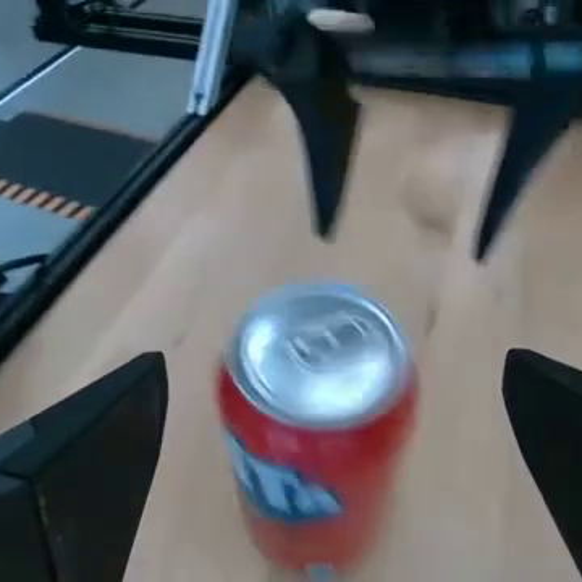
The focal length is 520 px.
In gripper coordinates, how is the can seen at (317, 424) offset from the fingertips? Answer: It's 0.000 metres left, 0.029 metres down and 0.026 metres forward.
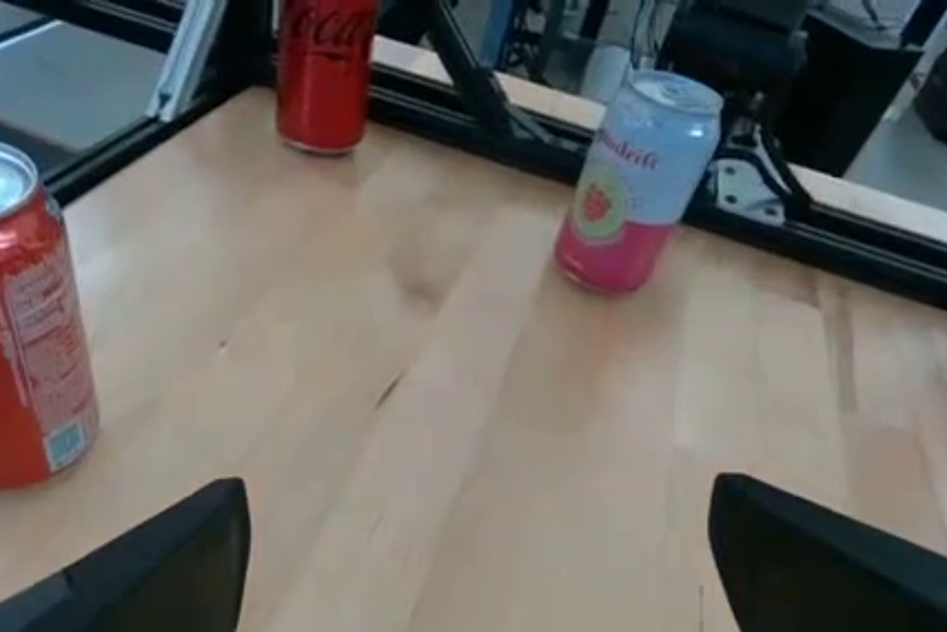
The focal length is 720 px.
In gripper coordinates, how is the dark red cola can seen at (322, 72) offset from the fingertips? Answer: It's 0.063 metres left, 0.093 metres up and 0.427 metres forward.
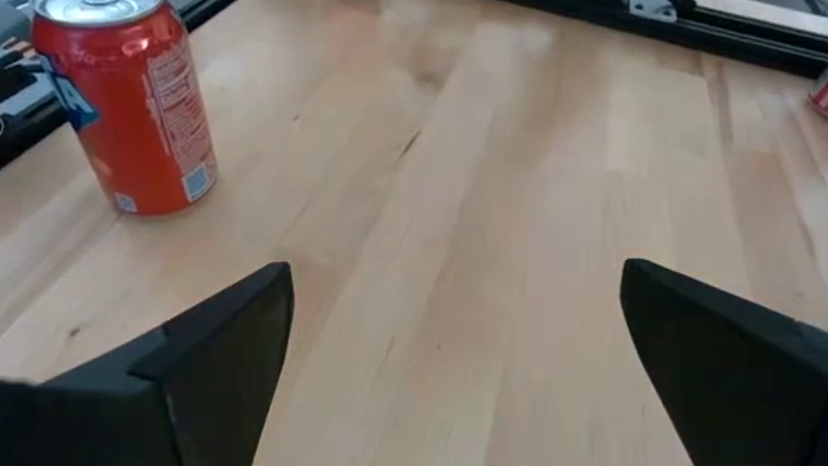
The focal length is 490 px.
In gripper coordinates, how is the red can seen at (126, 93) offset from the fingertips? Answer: It's 0.139 metres left, 0.026 metres up and 0.128 metres forward.
